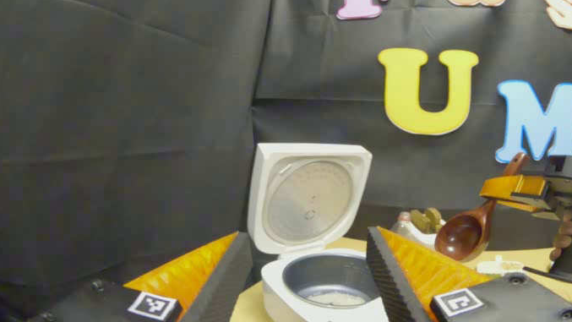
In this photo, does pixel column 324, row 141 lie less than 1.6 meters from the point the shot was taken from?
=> Yes
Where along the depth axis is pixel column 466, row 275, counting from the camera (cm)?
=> The camera is separated from pixel column 466, row 275 by 8.9 centimeters.
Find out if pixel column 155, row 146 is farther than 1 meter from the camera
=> No
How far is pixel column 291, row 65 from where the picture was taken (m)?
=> The distance between the lens and pixel column 291, row 65 is 1.112 meters.
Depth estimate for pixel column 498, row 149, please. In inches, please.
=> Pixel column 498, row 149 sits 28.7 inches from the camera.
